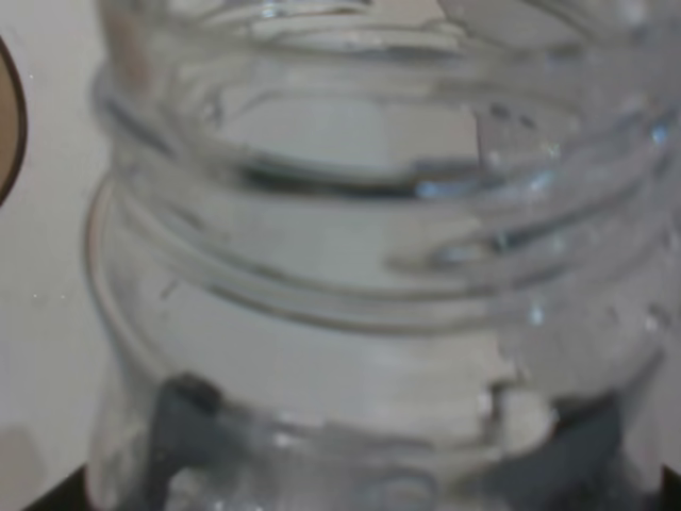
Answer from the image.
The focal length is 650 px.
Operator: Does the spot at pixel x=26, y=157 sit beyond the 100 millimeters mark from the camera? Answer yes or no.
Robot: Yes.
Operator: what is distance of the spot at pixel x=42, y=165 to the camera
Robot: About 250 millimeters.
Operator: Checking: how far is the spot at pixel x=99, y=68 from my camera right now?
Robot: About 266 millimeters.
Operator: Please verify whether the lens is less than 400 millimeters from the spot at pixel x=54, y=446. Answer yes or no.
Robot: Yes.
